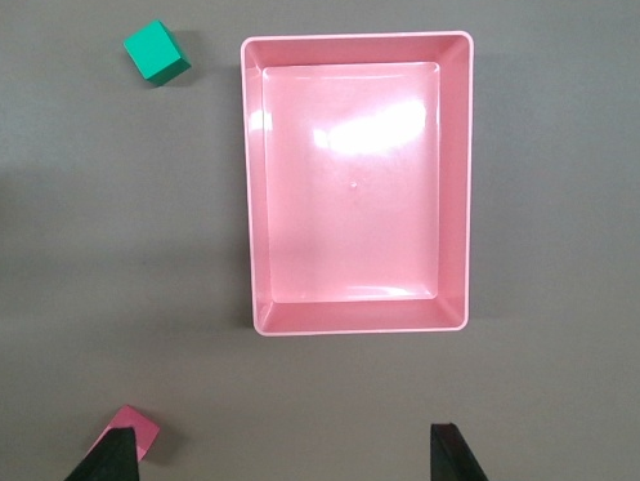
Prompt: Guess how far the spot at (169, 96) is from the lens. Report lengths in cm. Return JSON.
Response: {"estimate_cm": 61.7}

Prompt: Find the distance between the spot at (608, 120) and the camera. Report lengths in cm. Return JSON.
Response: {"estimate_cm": 62.1}

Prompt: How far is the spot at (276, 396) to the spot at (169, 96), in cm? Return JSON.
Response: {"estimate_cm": 41.7}

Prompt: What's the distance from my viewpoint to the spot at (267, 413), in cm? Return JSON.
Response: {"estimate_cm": 68.2}

